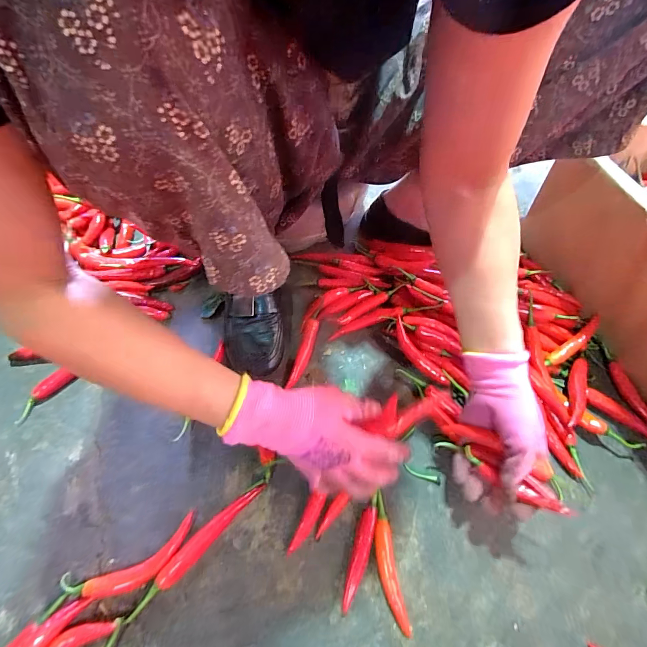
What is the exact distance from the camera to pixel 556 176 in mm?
560

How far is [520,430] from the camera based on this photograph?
0.36 meters

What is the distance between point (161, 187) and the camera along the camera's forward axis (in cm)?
20.2

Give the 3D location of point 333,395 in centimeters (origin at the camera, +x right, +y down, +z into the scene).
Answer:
(0.9, 6.7, 33.3)

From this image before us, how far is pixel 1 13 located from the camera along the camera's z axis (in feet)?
0.47

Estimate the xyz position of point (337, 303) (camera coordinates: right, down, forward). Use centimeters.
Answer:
(2.3, -3.3, 57.2)

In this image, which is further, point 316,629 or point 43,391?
point 43,391

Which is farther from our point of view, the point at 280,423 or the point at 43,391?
the point at 43,391

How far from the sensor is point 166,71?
6.04 inches

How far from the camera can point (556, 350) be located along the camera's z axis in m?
0.53

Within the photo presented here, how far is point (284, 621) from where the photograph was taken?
1.237ft

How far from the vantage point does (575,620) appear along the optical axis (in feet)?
1.28

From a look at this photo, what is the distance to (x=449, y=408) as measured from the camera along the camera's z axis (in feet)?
1.60

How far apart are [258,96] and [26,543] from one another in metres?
0.52

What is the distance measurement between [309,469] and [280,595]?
156mm

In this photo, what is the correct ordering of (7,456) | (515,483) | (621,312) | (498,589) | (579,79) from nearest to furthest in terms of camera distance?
(579,79) → (515,483) → (498,589) → (7,456) → (621,312)

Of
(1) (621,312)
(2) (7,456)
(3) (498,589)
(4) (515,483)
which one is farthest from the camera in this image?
(1) (621,312)

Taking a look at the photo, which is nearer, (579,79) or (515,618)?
(579,79)

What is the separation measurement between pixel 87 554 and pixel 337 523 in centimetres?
28.2

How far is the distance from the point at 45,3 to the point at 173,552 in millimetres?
454

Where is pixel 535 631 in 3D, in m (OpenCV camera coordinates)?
(0.230, 0.334, 0.386)

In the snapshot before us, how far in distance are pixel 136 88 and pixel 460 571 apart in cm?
52.2

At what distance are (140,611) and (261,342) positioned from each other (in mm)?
313
